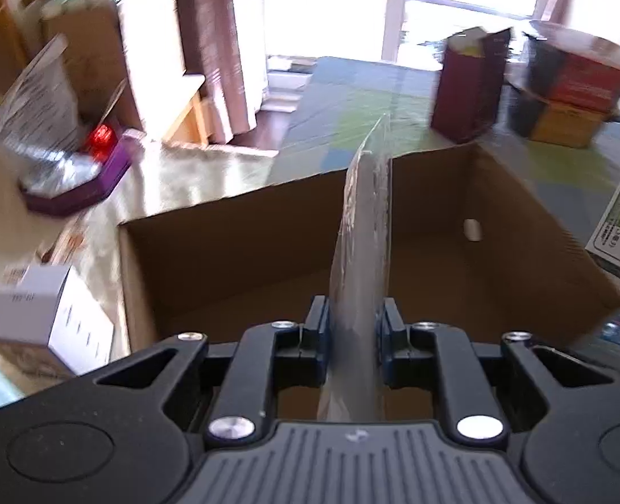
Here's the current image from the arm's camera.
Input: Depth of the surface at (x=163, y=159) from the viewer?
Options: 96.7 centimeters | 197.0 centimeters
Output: 96.7 centimeters
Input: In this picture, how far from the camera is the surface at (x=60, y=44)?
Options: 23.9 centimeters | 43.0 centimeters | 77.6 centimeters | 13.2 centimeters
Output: 77.6 centimeters
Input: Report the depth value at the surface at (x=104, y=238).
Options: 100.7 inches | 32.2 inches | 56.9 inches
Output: 32.2 inches
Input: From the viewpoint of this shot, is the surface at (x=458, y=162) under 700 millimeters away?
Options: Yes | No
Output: Yes
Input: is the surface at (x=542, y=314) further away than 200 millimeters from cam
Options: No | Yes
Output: Yes
